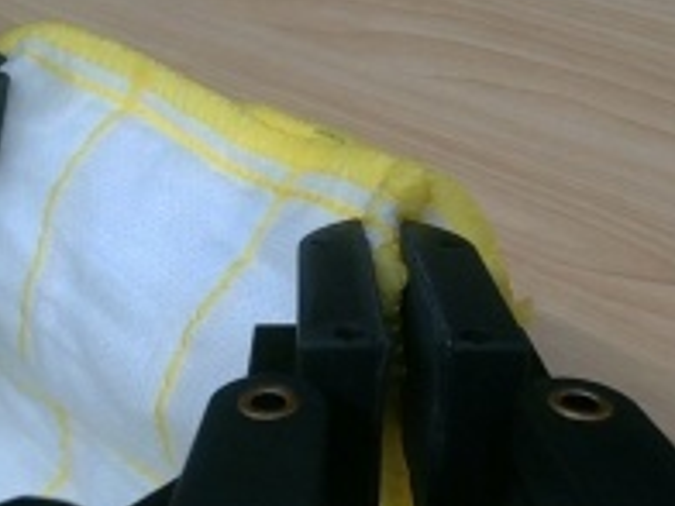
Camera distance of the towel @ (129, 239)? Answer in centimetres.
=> 12 centimetres.
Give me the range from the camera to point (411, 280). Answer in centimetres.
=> It's roughly 9 centimetres from the lens.
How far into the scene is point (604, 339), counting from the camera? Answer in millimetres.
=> 197 millimetres from the camera.
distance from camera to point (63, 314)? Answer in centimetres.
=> Somewhere near 13 centimetres.
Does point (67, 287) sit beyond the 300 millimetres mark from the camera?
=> No
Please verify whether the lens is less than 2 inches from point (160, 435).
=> No
